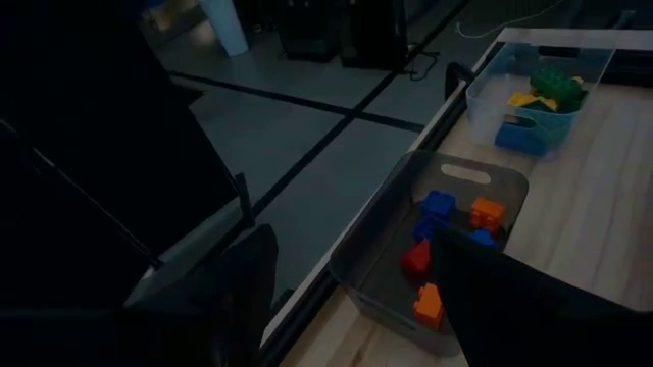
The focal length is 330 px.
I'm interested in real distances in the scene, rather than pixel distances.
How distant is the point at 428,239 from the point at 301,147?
1732mm

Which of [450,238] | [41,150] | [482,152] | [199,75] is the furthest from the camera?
[199,75]

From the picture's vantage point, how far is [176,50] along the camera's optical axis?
3959mm

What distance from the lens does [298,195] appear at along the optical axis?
1753mm

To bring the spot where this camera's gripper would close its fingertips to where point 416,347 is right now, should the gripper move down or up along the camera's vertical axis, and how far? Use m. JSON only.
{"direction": "down", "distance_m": 0.140}

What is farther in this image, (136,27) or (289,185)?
(289,185)

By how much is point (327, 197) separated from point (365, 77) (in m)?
1.167

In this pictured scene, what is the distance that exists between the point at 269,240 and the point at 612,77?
0.654 metres

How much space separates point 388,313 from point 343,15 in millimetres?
2505

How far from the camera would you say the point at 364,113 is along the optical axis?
6.976 feet

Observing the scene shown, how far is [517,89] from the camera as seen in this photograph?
561mm

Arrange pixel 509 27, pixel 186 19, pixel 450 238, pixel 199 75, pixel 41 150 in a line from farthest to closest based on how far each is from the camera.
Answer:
1. pixel 186 19
2. pixel 199 75
3. pixel 509 27
4. pixel 41 150
5. pixel 450 238

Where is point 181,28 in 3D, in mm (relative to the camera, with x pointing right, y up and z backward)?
(-1761, 1892, -3907)

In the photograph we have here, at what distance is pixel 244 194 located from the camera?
181.9cm

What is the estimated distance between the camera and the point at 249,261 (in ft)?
0.255

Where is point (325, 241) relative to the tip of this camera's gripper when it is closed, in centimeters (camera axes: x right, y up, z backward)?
(-2.3, -22.9, -139.5)

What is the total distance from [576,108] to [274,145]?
1822 millimetres

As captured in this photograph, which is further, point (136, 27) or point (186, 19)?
point (186, 19)

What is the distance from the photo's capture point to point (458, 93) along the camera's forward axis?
0.583m

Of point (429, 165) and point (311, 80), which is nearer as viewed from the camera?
point (429, 165)

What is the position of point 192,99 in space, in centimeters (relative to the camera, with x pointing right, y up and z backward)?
(-121.6, 77.8, -293.2)

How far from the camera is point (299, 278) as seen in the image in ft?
4.598

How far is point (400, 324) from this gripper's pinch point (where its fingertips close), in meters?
0.230

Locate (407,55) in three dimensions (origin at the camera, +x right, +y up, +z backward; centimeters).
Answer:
(59.4, 98.8, -248.1)

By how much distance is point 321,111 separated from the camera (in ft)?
7.451

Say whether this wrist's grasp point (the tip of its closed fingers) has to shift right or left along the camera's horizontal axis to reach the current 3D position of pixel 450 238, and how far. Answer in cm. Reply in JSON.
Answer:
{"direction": "right", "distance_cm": 2.5}

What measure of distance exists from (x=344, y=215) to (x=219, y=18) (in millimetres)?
2633
